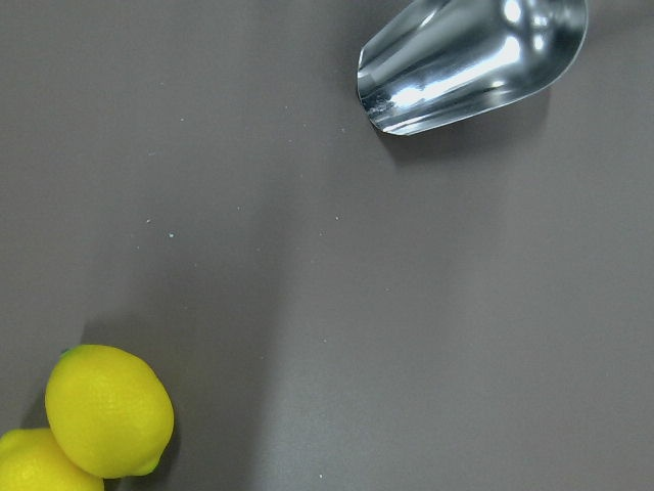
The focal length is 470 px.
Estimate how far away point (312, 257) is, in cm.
33.3
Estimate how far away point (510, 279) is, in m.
0.33
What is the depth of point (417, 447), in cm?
32.8
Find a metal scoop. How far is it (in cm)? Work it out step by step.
Location: (453, 60)
Edge pixels: (359, 67), (567, 67)
Size in the image = 567 - 359 = 208 px
True size ~ 13.2 cm
Distance = focal length * true size / size in the image = 470 * 13.2 / 208 = 29.8 cm
